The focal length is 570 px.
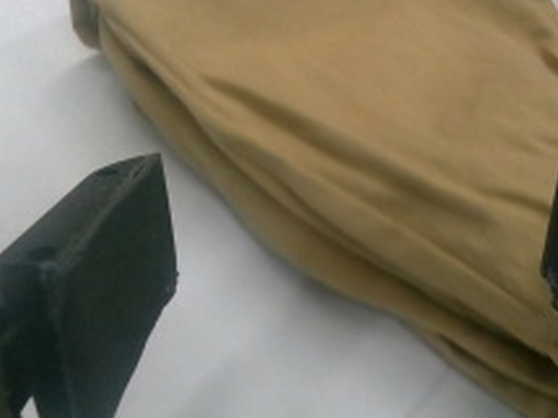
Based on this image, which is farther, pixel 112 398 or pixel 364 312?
pixel 364 312

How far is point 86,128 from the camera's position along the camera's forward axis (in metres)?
0.20

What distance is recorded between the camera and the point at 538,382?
0.15m

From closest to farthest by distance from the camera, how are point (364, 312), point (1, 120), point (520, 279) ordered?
point (520, 279) → point (364, 312) → point (1, 120)

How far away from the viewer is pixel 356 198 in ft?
0.53

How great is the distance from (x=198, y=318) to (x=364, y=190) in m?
0.06

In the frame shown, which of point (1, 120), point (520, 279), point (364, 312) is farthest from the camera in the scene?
point (1, 120)

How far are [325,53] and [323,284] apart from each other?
0.08 m

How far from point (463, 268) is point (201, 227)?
8.1 cm

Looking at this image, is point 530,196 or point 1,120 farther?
point 1,120

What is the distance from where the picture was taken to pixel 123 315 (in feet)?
0.30

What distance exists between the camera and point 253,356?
15.7 cm

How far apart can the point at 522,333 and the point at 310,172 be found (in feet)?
0.24

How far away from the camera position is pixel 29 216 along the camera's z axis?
17.5cm

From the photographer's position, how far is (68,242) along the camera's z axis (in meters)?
0.08

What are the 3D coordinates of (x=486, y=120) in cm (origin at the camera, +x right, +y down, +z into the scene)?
(7.3, -3.1, 19.5)

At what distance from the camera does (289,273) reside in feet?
0.57

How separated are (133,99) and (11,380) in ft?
0.47

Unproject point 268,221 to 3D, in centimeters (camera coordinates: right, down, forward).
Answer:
(-0.3, 0.4, 17.2)

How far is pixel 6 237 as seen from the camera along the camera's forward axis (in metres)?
0.17

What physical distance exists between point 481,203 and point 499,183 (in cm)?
1.6

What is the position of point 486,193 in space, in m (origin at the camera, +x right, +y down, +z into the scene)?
(0.063, -0.005, 0.167)

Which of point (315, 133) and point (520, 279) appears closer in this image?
point (520, 279)
